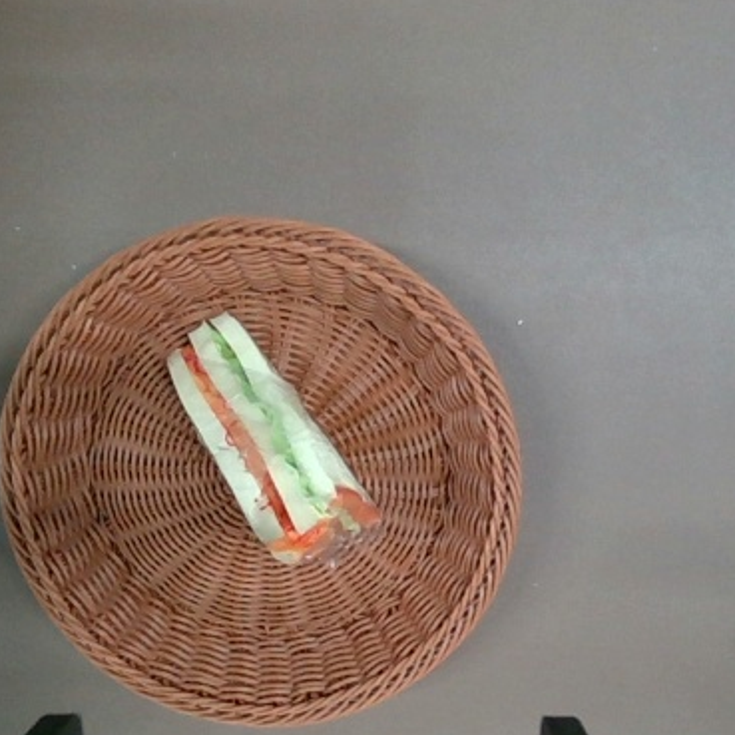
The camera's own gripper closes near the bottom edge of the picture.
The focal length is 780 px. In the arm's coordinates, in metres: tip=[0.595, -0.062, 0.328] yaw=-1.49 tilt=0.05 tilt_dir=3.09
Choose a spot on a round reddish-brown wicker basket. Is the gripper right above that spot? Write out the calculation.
Round reddish-brown wicker basket: at (114, 590)
Spot straight below the gripper: (350, 497)
Error right in the image ≈ -0.151 m
Error up in the image ≈ -0.080 m
Image right, in the arm's axes = (cos(yaw), sin(yaw)) = (cos(-1.49), sin(-1.49)) = (0.081, -0.997)
Image up, in the arm's axes = (-sin(yaw), cos(yaw)) = (0.997, 0.081)
Move = error right × image right + error up × image up = -0.151 × (0.081, -0.997) + (-0.080) × (0.997, 0.081) = (-0.092, 0.144) m
New position = tip + move = (0.595, -0.062) + (-0.092, 0.144) = (0.503, 0.082) m
Length of the move = √((-0.092)² + 0.144²) = 0.171 m
Lined up (within 0.02 m)? 0.171 ≥ 0.02, so no
